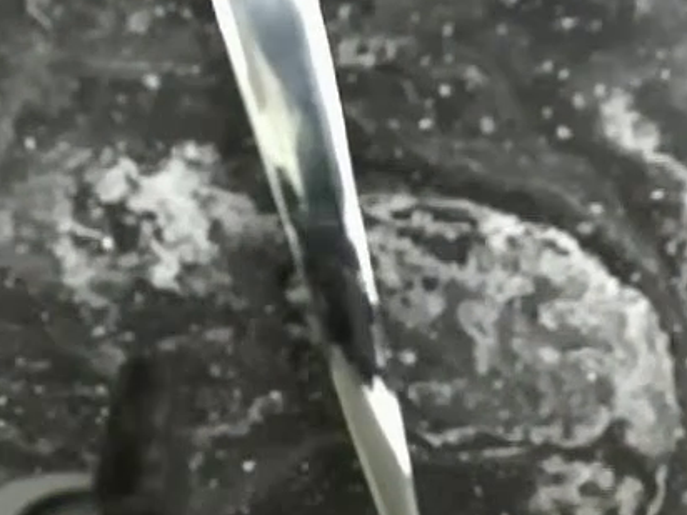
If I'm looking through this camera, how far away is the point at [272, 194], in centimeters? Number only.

16.4

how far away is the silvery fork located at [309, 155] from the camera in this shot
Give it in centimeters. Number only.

15.7

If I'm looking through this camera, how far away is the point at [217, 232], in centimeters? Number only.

16.6

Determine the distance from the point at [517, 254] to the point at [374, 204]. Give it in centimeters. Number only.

2.1

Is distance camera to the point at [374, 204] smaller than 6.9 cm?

Nope.

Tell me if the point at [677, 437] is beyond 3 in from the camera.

Yep.

